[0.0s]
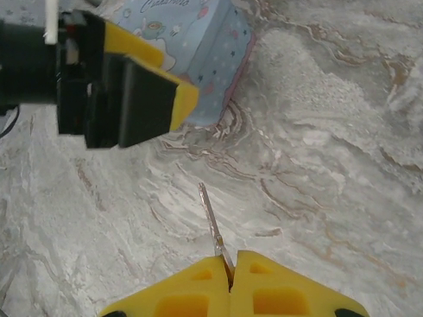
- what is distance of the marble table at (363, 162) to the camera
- 10.2 inches
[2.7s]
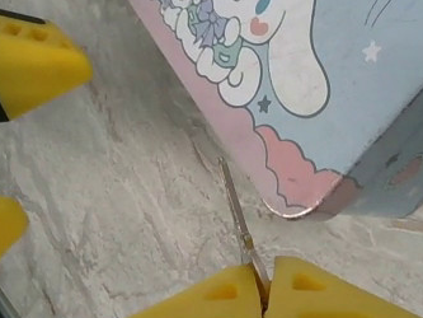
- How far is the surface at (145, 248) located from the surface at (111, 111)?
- 4.3 inches
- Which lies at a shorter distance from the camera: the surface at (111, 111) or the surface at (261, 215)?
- the surface at (261, 215)
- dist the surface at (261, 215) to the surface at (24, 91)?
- 5.2 inches
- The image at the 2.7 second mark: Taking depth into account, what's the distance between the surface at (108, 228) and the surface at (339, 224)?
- 7.2 inches
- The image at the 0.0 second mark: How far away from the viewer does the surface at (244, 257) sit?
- 3.5 inches
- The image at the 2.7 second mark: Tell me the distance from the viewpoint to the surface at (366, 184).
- 5.9 inches
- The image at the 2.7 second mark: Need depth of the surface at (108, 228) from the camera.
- 13.8 inches
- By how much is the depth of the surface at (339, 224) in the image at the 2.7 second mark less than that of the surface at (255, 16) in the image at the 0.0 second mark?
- 6.6 inches
